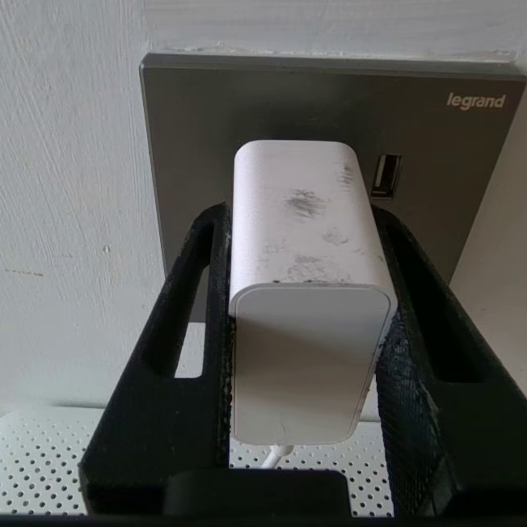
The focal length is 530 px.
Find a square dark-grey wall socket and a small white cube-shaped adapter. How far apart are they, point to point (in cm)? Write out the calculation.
Square dark-grey wall socket: at (421, 112), depth ~ 11.6 cm
Small white cube-shaped adapter: at (313, 302), depth ~ 9.2 cm
Gap in the image plane ~ 4.8 cm
Depth gap = 11.6 - 9.2 = 2.4 cm
Distance = sqrt(gap in the image plane**2 + depth gap**2) = sqrt(4.8**2 + 2.4**2) = 5.4 cm
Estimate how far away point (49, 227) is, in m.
0.157
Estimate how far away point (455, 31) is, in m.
0.112
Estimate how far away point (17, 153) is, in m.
0.140
